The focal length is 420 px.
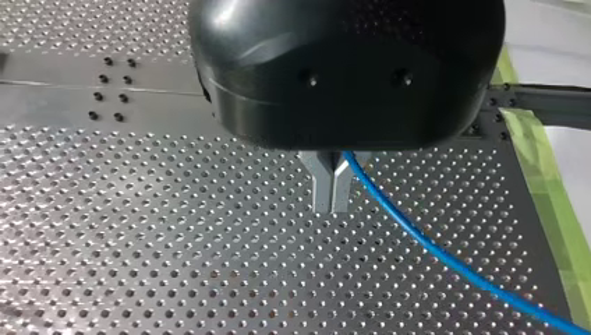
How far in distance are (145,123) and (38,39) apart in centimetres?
20.6

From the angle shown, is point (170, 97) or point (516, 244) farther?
point (170, 97)

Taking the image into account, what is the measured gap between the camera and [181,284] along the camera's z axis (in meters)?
0.432

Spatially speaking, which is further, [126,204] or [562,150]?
[562,150]

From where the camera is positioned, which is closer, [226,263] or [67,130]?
[226,263]

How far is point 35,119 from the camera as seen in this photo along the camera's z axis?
1.663 feet

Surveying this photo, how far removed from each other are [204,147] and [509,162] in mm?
391

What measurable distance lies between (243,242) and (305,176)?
11.1 cm

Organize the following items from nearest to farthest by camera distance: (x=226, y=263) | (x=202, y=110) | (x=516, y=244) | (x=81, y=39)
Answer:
(x=226, y=263), (x=516, y=244), (x=202, y=110), (x=81, y=39)

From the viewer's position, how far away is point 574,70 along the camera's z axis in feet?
2.159

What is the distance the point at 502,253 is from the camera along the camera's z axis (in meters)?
0.485

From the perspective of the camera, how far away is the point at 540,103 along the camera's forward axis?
0.604 meters

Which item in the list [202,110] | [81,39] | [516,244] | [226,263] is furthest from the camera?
[81,39]

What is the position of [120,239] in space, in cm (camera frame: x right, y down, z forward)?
(-19.0, 6.2, 44.9)

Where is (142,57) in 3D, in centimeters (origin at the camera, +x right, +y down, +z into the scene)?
(-21.2, -16.5, 57.3)

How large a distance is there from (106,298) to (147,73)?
0.295 m

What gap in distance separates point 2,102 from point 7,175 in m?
0.106

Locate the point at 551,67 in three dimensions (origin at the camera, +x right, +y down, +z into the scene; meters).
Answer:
(0.388, -0.174, 0.656)

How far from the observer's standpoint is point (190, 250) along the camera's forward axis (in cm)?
44.8

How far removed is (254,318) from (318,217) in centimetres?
13.2

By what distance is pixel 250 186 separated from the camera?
1.619 ft

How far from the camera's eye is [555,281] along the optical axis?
0.476 meters

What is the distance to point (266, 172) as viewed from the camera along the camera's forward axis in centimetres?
50.5
